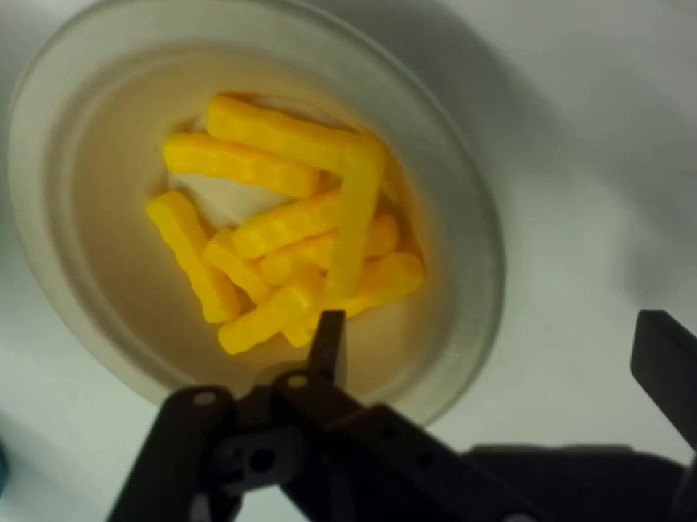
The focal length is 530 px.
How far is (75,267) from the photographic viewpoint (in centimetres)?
20.1

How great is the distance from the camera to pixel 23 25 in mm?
187

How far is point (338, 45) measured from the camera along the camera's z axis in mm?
123

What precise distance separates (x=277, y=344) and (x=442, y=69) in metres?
0.123

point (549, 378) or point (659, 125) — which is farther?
point (549, 378)

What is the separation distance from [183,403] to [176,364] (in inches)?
4.49

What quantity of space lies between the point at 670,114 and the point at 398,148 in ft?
0.244

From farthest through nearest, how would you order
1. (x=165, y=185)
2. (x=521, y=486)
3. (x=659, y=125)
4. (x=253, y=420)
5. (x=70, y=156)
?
(x=165, y=185) > (x=70, y=156) > (x=659, y=125) > (x=253, y=420) > (x=521, y=486)

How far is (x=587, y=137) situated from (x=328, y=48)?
0.254 feet

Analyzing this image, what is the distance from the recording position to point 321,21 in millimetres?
122

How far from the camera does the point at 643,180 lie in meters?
0.149

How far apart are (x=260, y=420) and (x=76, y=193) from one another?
12.2 centimetres

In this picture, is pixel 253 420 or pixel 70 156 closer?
pixel 253 420

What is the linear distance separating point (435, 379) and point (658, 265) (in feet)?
0.255

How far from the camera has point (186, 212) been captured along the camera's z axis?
0.667 ft

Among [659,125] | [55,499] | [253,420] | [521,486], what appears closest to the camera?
[521,486]

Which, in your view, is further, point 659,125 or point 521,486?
point 659,125

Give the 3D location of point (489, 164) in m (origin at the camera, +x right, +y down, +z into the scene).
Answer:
(0.043, -0.030, 0.160)

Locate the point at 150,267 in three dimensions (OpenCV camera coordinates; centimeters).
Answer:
(-7.8, 0.3, 21.5)

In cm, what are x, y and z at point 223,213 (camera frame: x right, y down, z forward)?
(-4.7, -1.8, 20.4)

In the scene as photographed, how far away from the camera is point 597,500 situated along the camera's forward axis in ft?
0.267

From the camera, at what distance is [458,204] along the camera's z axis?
0.140m

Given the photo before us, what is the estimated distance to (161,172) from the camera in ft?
0.663
